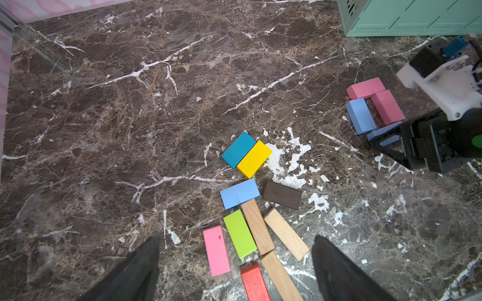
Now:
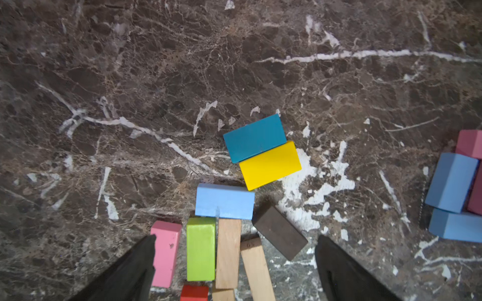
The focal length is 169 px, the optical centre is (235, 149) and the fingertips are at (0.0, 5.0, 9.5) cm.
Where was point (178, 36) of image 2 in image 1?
[179, 123]
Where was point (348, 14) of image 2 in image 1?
[255, 74]
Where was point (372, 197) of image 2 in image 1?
[325, 147]
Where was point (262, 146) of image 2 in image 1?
[244, 150]
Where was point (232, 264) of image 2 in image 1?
[263, 231]
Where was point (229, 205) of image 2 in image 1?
[243, 192]
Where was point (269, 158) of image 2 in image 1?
[251, 154]
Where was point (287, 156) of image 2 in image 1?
[261, 149]
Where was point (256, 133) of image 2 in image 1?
[238, 146]
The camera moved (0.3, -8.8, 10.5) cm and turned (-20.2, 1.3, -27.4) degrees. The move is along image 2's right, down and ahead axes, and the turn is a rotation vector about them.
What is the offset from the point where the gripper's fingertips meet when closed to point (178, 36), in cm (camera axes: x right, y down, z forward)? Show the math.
In image 1: (179, 123)
Lens distortion: small, but non-square pixels can throw off triangulation
Depth by eye ≈ 17.1 cm
Right of the camera ≈ -5.8 cm
Down from the camera ≈ -10.7 cm
Offset = (right, down, depth) − fingertips = (-5.8, -10.7, 17.1) − (0.0, 5.0, 9.5) = (-5.8, -15.7, 7.6) cm
Is that point where the fingertips would close? no
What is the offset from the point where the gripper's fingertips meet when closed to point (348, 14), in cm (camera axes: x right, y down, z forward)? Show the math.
In image 1: (255, 74)
Lens distortion: small, but non-square pixels can throw off triangulation
Depth by eye ≈ 17.9 cm
Right of the camera ≈ 12.0 cm
Down from the camera ≈ -13.5 cm
Offset = (right, down, depth) − fingertips = (12.0, -13.5, 17.9) − (0.0, 5.0, 9.5) = (12.0, -18.5, 8.4) cm
Is that point where the fingertips would close? no
